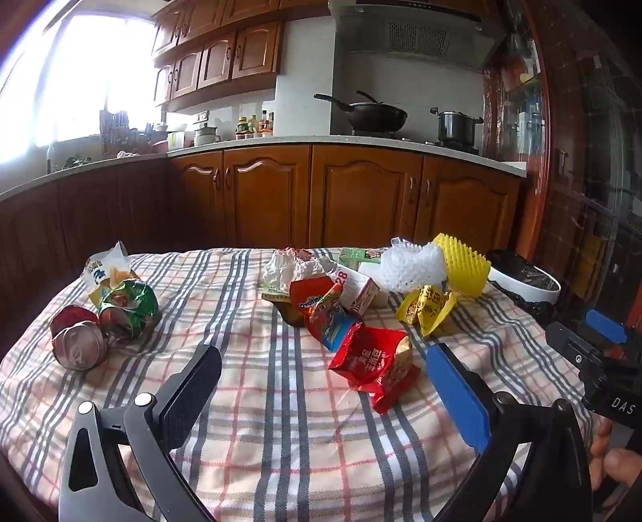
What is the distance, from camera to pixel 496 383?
215 mm

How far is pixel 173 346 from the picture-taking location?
259 mm

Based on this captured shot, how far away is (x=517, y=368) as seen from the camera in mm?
230

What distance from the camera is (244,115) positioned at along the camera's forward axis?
144.0 centimetres

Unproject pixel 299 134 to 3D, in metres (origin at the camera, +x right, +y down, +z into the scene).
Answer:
(-0.138, -0.795, 1.230)

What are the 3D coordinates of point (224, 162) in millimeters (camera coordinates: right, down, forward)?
(-503, -573, 1085)

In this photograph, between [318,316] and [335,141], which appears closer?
[318,316]

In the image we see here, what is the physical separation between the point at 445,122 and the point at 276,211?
3.199ft

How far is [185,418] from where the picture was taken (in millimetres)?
68

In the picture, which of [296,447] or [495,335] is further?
[495,335]

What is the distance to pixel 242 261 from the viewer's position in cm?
48.9

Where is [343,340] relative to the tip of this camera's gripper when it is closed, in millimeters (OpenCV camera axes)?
(22, 38, 143)

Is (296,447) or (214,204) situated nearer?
(296,447)

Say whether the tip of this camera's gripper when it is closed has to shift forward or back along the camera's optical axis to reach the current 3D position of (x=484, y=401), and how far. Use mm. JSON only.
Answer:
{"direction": "back", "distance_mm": 69}

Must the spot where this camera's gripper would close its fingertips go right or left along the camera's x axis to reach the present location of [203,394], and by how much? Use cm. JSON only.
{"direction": "left", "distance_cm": 4.9}

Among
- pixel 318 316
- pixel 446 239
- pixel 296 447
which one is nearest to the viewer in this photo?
pixel 296 447

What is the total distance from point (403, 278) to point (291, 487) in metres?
0.290

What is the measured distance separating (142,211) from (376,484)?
1.481 meters

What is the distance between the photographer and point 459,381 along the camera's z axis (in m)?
0.077

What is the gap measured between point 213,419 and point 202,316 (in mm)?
179

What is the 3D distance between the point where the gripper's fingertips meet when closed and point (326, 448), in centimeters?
11.0

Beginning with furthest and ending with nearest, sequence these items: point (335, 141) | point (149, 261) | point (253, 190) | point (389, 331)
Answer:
point (253, 190)
point (335, 141)
point (149, 261)
point (389, 331)

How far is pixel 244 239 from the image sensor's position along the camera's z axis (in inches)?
48.78

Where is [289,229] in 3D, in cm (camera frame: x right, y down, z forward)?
(-16.1, -21.7, 116.1)

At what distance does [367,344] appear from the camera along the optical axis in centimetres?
25.5

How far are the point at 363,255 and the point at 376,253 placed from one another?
0.269ft

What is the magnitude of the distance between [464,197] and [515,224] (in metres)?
0.329
